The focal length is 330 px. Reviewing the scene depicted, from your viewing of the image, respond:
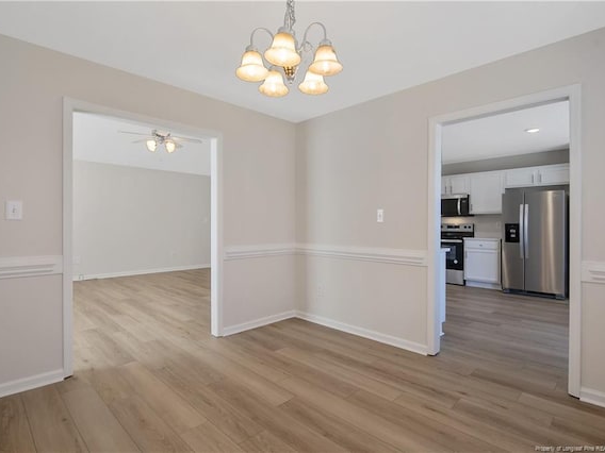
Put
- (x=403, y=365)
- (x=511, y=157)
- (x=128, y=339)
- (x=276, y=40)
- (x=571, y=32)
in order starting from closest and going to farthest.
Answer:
(x=276, y=40), (x=571, y=32), (x=403, y=365), (x=128, y=339), (x=511, y=157)

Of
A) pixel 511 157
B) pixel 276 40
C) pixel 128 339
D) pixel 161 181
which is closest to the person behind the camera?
pixel 276 40

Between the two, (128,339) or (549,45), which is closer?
(549,45)

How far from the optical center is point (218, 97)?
10.8ft

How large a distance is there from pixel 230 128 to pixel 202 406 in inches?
101

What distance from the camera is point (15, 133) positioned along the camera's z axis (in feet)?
7.45

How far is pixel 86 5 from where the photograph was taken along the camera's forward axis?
1.93 m

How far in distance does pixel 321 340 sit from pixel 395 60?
2.57 m

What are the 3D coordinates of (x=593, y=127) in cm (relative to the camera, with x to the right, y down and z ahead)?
(188, -64, 209)

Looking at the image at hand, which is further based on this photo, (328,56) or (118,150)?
(118,150)

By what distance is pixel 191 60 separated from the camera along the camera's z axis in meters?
2.56

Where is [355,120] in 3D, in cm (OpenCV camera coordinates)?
(56, -112, 347)

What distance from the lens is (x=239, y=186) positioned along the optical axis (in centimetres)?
355

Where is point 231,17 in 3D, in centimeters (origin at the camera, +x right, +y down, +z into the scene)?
(-43, -128, 202)

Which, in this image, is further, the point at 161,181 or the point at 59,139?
the point at 161,181

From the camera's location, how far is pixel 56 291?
8.00 ft

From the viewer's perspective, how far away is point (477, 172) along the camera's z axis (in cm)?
636

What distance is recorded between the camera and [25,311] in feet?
7.60

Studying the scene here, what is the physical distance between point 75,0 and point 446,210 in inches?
248

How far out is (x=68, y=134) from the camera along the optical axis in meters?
2.48

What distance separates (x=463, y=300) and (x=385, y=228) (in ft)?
8.58

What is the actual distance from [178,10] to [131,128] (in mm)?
4632

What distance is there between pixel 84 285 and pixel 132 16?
18.4ft
